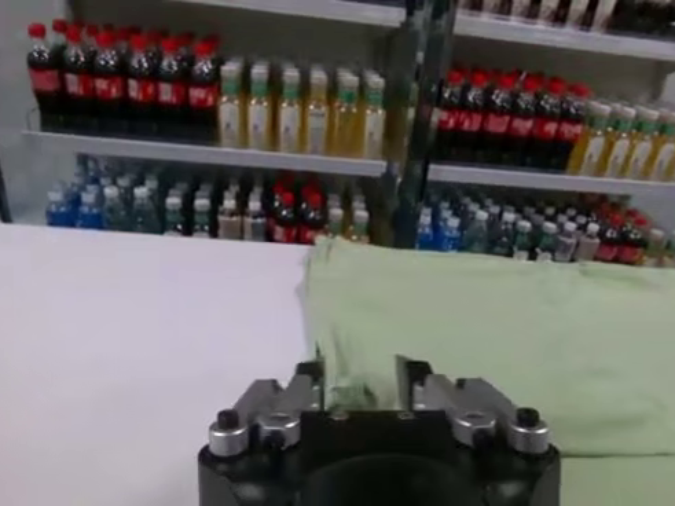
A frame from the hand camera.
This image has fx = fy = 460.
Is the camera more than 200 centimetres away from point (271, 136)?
nope
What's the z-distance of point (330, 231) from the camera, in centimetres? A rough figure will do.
about 125 centimetres
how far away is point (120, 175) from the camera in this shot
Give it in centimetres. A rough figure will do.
about 129 centimetres
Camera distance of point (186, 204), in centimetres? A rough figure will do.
about 124 centimetres
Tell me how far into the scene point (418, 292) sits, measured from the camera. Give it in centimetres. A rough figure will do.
about 44 centimetres
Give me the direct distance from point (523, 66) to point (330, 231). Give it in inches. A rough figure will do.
about 32 inches
